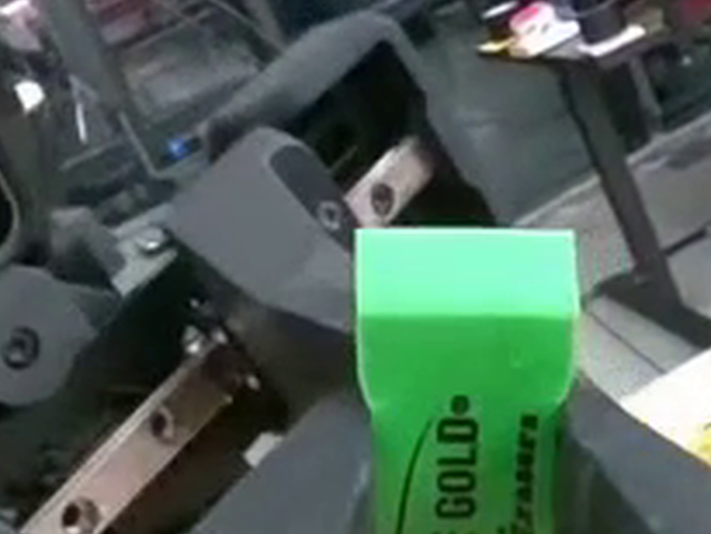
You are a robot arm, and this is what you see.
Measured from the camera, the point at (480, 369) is 9.8cm away.
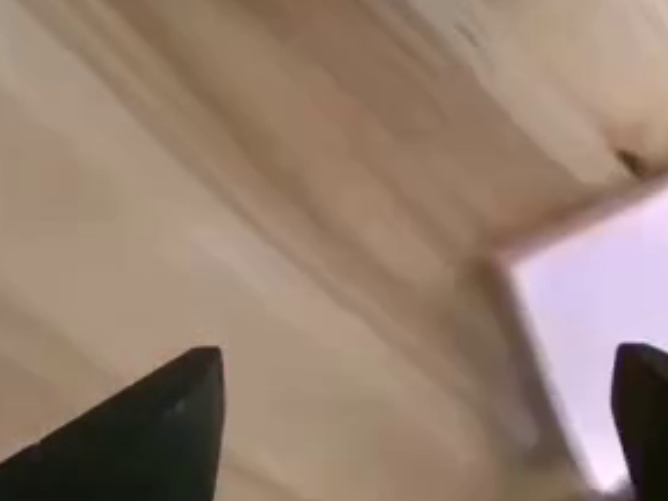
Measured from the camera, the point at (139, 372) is 19.5cm away.
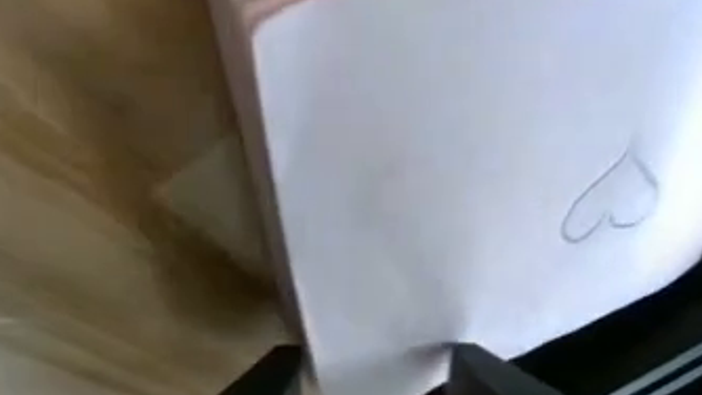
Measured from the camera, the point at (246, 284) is 10.1cm away.
